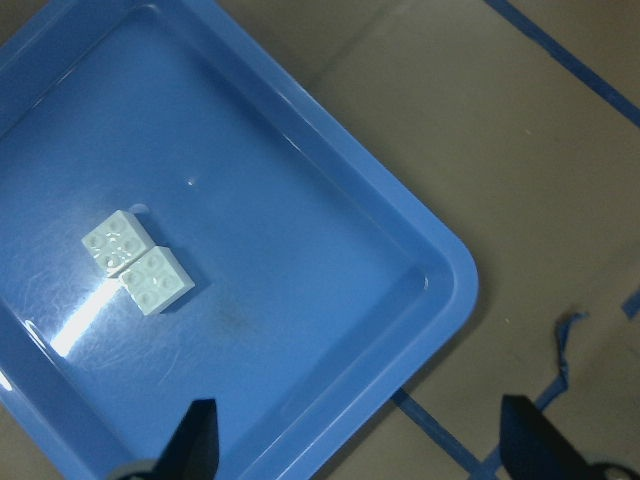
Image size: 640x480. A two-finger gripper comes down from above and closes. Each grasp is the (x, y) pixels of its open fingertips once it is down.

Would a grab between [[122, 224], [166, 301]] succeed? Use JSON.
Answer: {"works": false, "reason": "too_narrow"}

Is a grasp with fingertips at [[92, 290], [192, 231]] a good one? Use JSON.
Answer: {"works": true}

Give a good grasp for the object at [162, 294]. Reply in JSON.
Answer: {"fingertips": [[109, 292], [178, 232]]}

